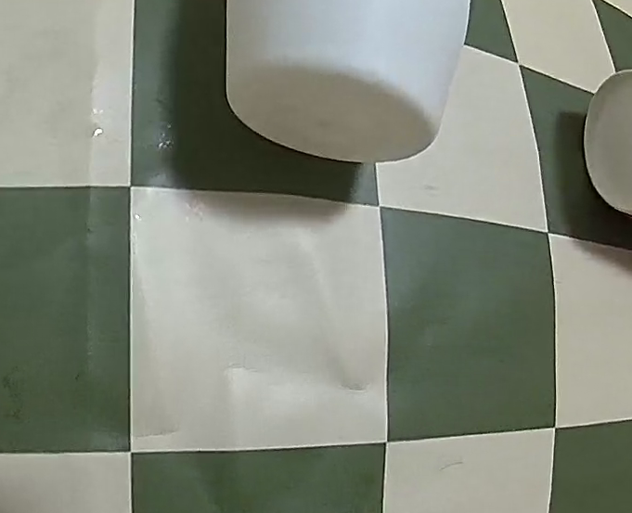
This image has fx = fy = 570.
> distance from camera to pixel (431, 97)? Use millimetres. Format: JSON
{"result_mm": 138}
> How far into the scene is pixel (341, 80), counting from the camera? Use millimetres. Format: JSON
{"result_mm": 129}
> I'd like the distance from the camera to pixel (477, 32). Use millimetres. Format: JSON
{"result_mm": 226}
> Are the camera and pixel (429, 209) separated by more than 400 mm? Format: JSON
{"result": false}
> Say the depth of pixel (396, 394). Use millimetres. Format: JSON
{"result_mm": 177}
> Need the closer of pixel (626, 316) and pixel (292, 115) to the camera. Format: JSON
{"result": "pixel (292, 115)"}
